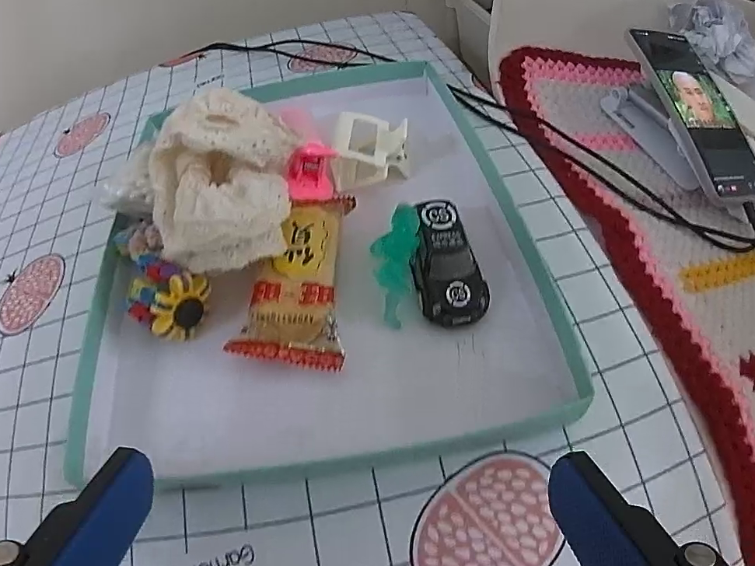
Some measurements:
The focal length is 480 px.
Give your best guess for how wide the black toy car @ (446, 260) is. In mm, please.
about 32mm

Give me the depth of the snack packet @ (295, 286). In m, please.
about 0.225m

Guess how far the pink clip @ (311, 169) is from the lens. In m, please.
about 0.257m

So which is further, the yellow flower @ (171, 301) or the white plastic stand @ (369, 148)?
the white plastic stand

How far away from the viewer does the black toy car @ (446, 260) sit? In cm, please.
about 22.1cm

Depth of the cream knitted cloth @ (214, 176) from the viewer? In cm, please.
about 22.8cm

